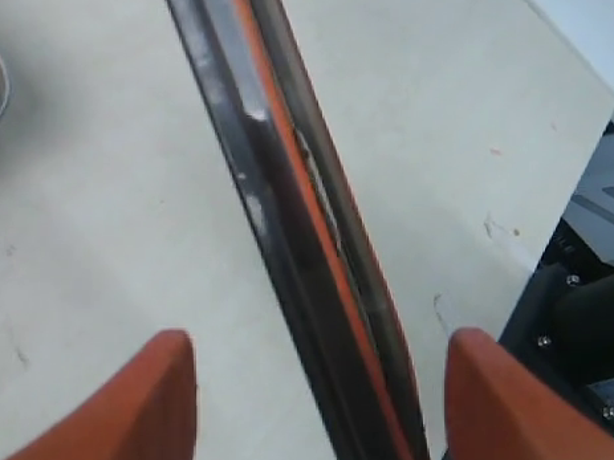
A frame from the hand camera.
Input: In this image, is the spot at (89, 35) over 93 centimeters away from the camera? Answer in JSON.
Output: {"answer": false}
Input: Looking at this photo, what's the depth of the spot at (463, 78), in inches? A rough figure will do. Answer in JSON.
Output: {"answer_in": 24}
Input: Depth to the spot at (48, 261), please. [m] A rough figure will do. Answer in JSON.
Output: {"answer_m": 0.35}
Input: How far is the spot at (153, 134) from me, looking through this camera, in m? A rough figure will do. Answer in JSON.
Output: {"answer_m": 0.41}
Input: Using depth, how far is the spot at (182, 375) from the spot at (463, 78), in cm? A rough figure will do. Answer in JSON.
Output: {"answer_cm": 56}
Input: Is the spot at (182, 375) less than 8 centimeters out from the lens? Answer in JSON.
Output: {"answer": false}
